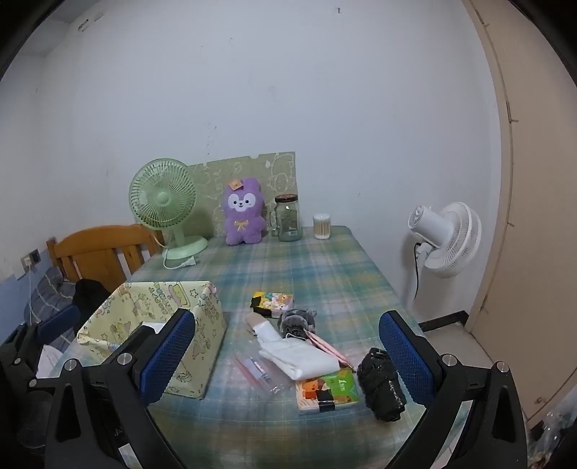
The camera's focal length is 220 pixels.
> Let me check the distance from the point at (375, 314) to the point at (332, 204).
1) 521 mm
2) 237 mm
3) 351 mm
1) 521 mm
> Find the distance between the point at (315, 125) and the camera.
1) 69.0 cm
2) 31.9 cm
1) 69.0 cm
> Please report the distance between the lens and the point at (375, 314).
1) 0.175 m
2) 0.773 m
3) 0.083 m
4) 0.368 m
4) 0.368 m
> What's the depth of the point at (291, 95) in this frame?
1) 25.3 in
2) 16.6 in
1) 25.3 in
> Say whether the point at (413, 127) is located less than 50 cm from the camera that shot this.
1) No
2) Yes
1) No
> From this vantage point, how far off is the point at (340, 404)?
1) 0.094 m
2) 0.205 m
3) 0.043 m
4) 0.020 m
2) 0.205 m
